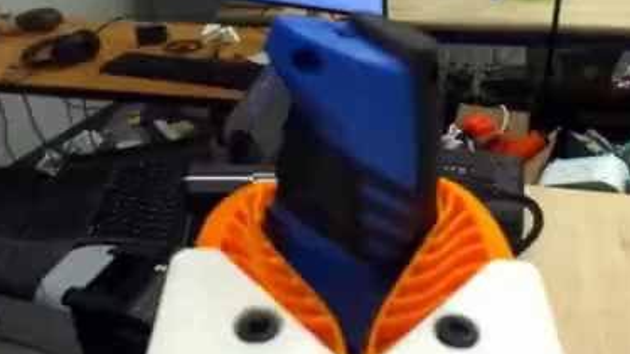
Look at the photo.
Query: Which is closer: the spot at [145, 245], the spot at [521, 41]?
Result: the spot at [145, 245]
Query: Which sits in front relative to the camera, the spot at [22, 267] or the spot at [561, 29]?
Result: the spot at [22, 267]
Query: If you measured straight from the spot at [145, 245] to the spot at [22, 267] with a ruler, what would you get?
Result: ~0.08 meters
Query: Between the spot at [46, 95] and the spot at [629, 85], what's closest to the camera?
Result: the spot at [46, 95]
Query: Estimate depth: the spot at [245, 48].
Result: ~1.73 meters
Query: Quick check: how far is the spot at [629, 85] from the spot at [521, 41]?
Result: ~0.68 meters
